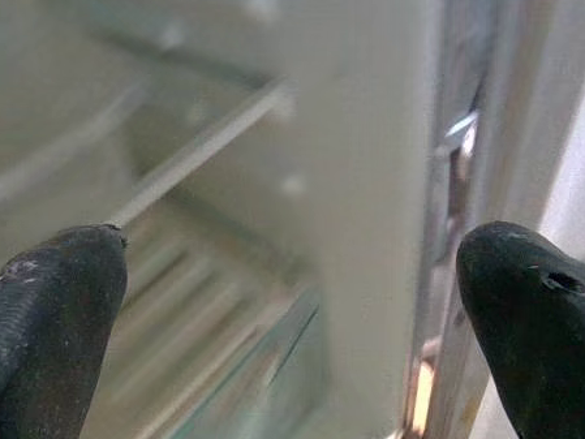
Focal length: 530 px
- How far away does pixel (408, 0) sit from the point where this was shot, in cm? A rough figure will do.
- 23 centimeters.
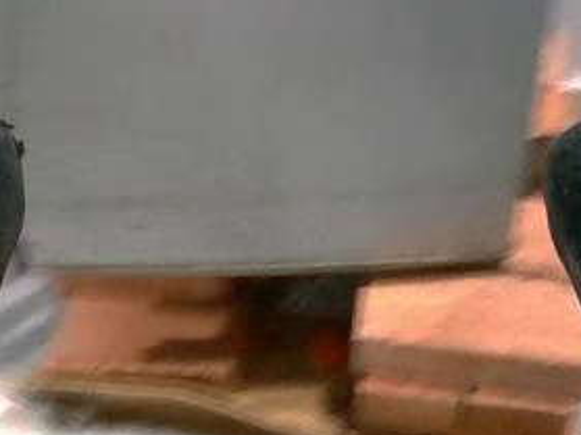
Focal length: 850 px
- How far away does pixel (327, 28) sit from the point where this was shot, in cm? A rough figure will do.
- 62 centimeters.
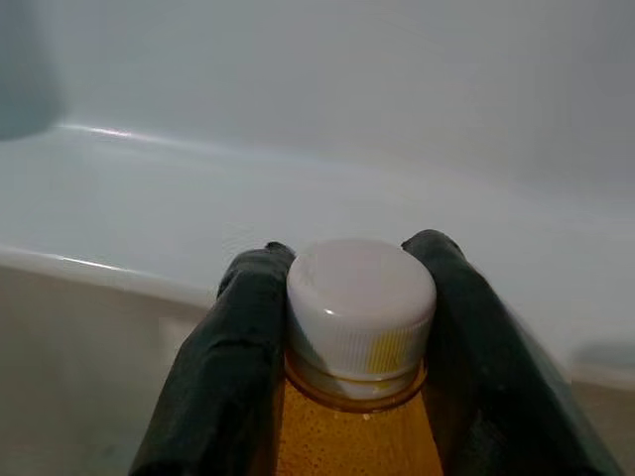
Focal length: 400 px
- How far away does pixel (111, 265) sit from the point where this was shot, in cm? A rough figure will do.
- 11 centimeters.
